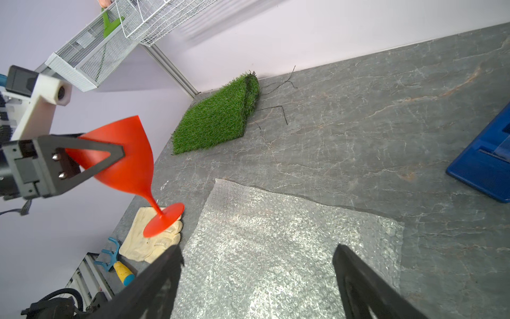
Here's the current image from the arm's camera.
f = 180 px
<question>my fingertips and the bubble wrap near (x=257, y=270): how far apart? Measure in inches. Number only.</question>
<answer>10.1</answer>
